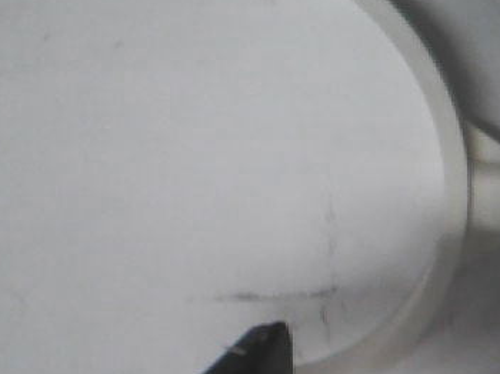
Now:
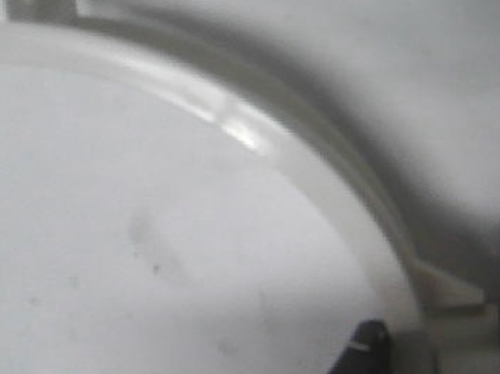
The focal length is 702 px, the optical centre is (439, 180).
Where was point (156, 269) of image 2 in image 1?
out of view
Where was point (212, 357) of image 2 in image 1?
out of view
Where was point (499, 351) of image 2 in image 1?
on the gripper
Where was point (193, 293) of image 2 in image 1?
out of view
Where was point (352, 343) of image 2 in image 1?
on the gripper
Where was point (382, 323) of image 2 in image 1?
on the gripper
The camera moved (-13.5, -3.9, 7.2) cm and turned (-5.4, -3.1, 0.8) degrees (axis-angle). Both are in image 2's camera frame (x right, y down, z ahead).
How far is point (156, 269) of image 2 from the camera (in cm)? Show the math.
In image 1: out of view, so can't triangulate
Depth by eye ≈ 13.7 cm
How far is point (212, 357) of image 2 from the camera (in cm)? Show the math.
In image 1: out of view, so can't triangulate
Depth by eye ≈ 14.0 cm
